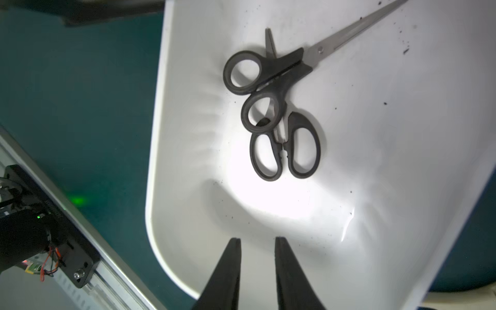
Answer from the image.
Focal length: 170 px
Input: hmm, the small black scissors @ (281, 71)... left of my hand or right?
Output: right
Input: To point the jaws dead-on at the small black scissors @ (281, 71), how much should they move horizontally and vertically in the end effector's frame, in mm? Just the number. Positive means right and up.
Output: (24, 81)
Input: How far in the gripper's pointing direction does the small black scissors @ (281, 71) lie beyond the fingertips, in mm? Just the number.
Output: 85
